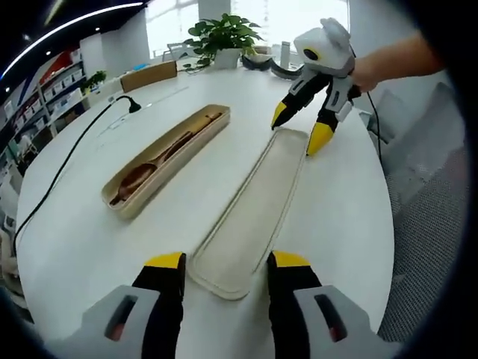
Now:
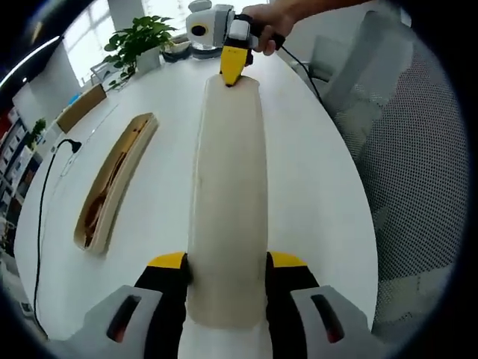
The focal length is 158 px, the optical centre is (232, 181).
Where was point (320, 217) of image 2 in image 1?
[354, 261]
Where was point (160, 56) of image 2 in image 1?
[239, 59]
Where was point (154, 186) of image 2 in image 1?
[213, 177]
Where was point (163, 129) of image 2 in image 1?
[231, 129]
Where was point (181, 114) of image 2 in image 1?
[254, 121]
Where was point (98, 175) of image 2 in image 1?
[156, 142]
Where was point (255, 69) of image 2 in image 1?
hidden
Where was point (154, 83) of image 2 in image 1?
[228, 82]
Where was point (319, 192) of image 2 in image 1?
[359, 239]
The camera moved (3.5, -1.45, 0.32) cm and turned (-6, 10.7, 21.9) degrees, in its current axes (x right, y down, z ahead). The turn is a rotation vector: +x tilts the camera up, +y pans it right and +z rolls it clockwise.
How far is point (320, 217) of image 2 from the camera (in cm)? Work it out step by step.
Same point in image 1: (354, 261)
Lens distortion: too large to triangulate
Depth ≈ 13.6 cm
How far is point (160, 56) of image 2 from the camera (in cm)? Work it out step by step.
Same point in image 1: (239, 59)
Lens distortion: too large to triangulate
Depth ≈ 62.4 cm
